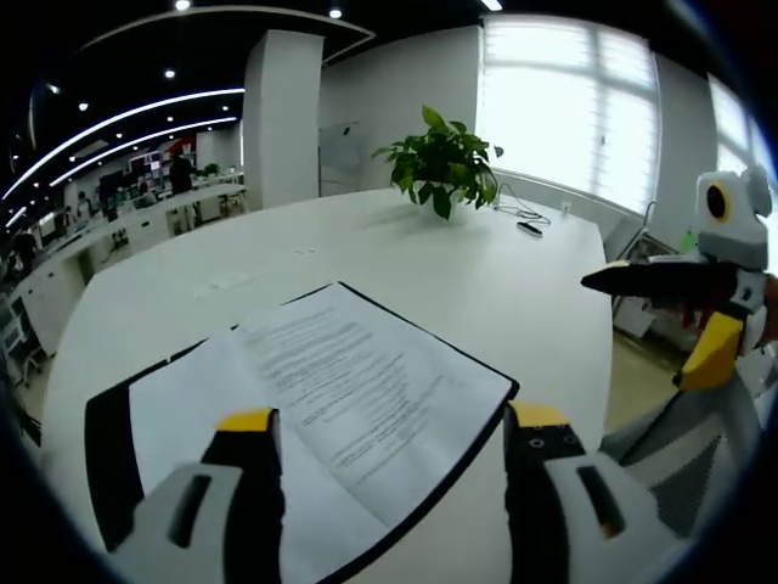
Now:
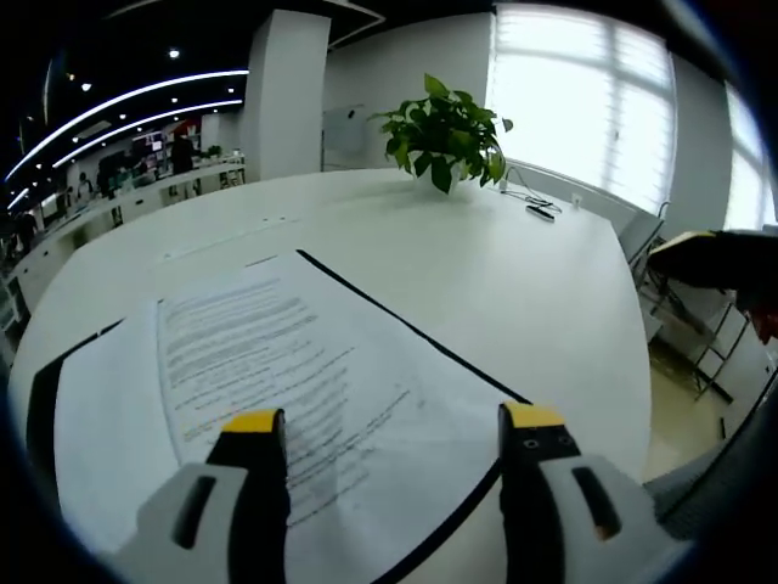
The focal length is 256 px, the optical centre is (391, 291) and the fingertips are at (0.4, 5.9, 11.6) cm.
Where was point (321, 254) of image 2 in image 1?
[356, 284]
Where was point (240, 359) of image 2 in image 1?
[328, 367]
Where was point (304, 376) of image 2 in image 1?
[376, 373]
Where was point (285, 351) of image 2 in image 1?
[358, 358]
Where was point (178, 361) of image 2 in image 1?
[277, 374]
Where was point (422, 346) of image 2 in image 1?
[447, 350]
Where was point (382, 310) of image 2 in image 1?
[414, 327]
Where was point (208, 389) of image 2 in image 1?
[312, 389]
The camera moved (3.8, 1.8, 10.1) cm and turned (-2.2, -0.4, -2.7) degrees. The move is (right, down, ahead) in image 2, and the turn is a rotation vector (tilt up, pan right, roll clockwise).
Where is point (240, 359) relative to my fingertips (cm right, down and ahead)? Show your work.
Match in image 1: (328, 367)
Lens distortion: too large to triangulate
Estimated depth ≈ 15.1 cm
Right of the camera ≈ -10.6 cm
Down from the camera ≈ 4.7 cm
Offset = (right, down, depth) − fingertips = (-10.6, 4.7, 15.1) − (0.4, 5.9, 11.6) = (-11.0, -1.2, 3.5) cm
Between the fingers? no
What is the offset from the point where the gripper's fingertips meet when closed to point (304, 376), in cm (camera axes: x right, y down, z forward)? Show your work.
Match in image 1: (376, 373)
Lens distortion: too large to triangulate
Estimated depth ≈ 14.8 cm
Right of the camera ≈ -5.5 cm
Down from the camera ≈ 5.3 cm
Offset = (right, down, depth) − fingertips = (-5.5, 5.3, 14.8) − (0.4, 5.9, 11.6) = (-5.9, -0.6, 3.2) cm
Between the fingers? no
